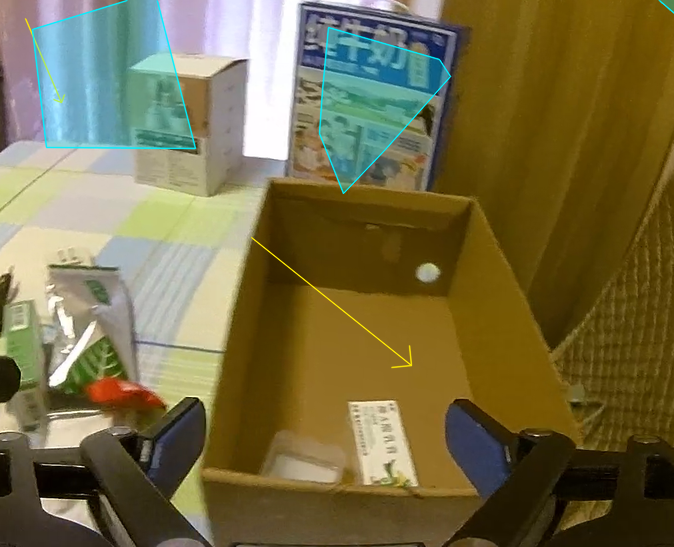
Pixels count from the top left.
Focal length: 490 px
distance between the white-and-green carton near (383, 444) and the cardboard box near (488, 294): 6.6 in
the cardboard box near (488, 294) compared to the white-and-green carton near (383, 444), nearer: the white-and-green carton
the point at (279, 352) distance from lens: 18.4 in
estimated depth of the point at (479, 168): 32.7 in
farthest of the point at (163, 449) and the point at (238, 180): the point at (238, 180)
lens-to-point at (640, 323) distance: 29.6 in
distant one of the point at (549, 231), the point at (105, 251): the point at (549, 231)
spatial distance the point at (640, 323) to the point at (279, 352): 25.4 in
